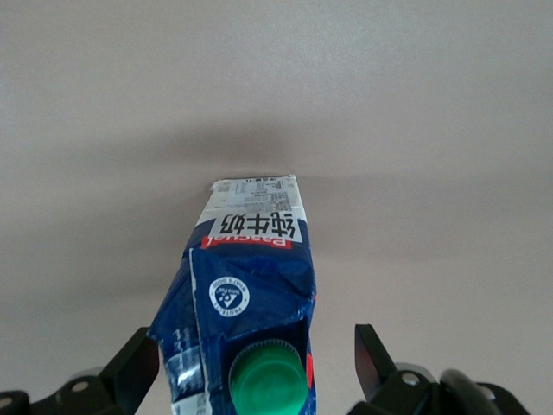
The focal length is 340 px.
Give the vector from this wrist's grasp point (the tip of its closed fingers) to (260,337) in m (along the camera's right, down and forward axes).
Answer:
(0.004, -0.009, -0.032)

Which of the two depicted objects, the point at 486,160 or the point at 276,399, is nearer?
the point at 276,399

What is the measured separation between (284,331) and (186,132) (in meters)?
0.21

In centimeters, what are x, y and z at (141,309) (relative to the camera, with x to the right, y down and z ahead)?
(-14.4, 10.5, 34.8)

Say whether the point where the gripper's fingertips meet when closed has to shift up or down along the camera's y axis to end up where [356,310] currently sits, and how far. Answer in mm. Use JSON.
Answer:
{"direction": "down", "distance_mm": 50}

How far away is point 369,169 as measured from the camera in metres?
0.31

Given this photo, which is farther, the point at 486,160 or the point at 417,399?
the point at 486,160

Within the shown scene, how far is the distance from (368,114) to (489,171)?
131 millimetres

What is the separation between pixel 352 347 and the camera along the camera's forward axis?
14.72 inches

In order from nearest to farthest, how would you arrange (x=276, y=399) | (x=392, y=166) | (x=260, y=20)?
(x=276, y=399) < (x=260, y=20) < (x=392, y=166)

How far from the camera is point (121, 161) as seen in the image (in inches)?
11.76

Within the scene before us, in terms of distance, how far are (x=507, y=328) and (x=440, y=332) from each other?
77 mm

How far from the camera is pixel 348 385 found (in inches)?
15.40

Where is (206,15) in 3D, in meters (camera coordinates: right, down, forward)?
(-0.057, -0.153, 0.264)

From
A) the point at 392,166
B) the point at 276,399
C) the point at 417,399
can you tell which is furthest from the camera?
the point at 392,166

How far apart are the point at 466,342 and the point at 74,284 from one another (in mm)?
429

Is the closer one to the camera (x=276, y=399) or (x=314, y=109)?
(x=276, y=399)

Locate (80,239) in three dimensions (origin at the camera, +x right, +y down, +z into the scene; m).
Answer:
(-0.191, 0.029, 0.321)

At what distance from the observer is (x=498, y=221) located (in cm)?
32.9

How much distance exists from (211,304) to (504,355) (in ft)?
1.33

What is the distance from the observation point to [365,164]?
1.006 feet

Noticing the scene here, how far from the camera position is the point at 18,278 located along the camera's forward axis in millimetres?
333

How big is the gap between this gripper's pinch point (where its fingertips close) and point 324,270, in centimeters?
18.6

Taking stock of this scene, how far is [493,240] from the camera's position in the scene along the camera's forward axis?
336mm

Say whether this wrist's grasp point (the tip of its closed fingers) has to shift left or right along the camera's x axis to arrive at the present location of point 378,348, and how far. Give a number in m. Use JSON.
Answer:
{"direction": "right", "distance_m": 0.048}

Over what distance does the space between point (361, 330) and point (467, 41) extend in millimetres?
264

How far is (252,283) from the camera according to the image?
14.3 centimetres
